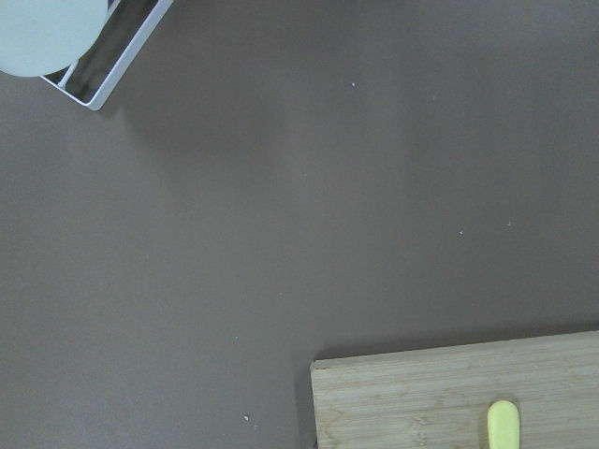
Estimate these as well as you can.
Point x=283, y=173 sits 31.8 cm from the camera.
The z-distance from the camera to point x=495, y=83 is 31.9 cm.
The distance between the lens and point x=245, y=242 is 31.8 cm.
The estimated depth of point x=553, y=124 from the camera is 31.9 cm.
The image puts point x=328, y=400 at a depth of 30.4 cm.
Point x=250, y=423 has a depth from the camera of 31.7 cm.
